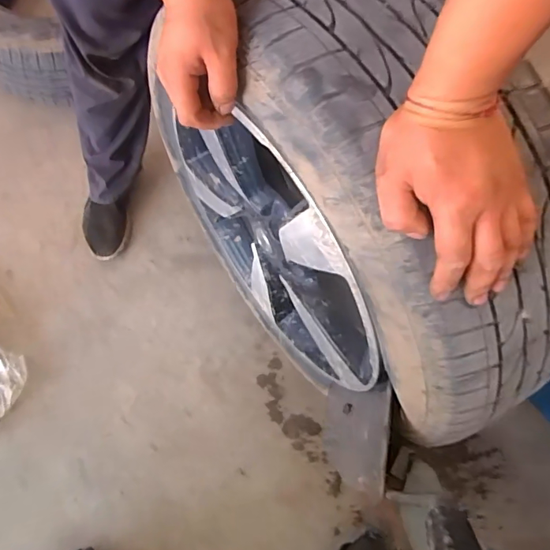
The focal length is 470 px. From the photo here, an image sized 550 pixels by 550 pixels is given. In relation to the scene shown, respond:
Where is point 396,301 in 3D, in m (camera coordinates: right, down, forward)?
(0.099, 0.021, 0.426)

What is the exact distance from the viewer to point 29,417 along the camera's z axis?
2.918ft

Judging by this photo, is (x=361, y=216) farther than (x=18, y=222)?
No

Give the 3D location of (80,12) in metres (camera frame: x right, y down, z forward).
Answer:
(-0.282, -0.382, 0.639)

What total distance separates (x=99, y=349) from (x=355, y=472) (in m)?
0.575

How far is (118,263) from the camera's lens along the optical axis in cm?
103.2

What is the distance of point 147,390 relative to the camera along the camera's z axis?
3.149ft

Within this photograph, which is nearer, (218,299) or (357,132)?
(357,132)

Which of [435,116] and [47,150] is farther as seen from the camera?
[47,150]

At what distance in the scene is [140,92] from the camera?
2.738 feet

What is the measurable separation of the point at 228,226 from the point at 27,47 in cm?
60.3

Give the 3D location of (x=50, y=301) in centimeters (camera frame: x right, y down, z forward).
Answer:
(-49.9, 5.8, 98.2)

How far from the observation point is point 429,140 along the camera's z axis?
0.345 metres

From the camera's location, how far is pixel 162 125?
77.4 cm

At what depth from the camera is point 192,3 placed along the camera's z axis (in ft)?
1.279

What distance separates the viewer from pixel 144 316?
101.1 cm

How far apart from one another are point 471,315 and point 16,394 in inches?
34.02

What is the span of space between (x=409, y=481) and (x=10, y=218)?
981mm

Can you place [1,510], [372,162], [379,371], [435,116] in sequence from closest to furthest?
[435,116] → [372,162] → [379,371] → [1,510]

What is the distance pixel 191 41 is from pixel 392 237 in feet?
0.774

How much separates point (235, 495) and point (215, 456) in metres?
0.078

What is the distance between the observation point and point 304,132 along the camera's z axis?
0.403 metres

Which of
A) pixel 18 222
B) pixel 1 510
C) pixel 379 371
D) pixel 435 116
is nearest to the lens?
pixel 435 116
